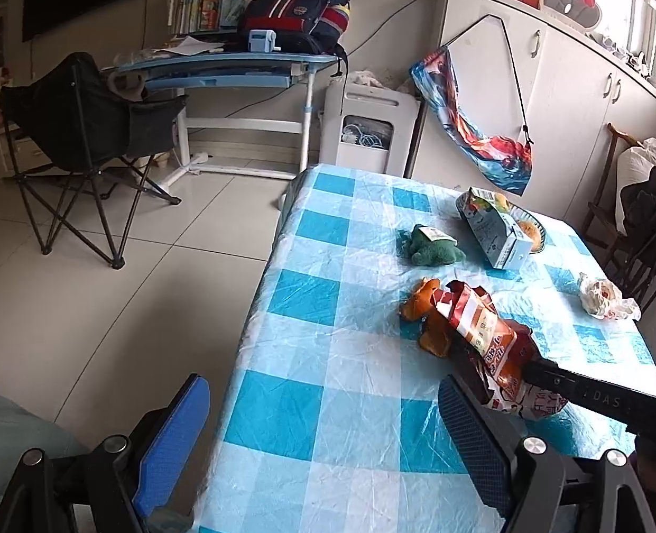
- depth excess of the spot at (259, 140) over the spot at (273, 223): 13.0 inches
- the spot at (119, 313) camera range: 29.5 inches
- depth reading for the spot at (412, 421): 7.8 inches
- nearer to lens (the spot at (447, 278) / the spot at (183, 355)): the spot at (447, 278)
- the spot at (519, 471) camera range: 2.3 inches
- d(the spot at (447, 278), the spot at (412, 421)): 6.7 inches
